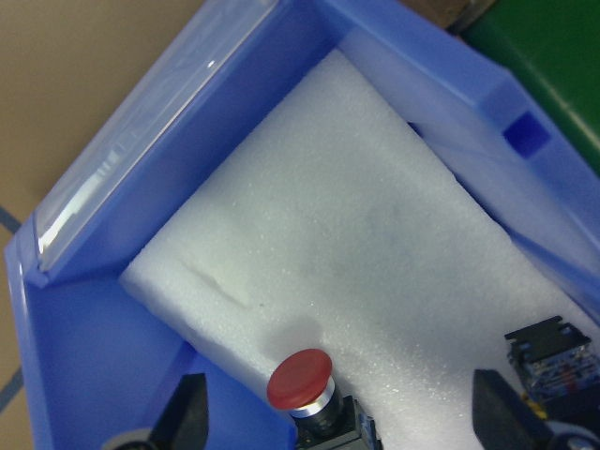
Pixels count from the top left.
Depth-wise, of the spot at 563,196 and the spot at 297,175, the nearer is the spot at 563,196.
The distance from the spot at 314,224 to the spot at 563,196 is 13.1 centimetres.
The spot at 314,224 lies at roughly 23.5 centimetres from the camera.
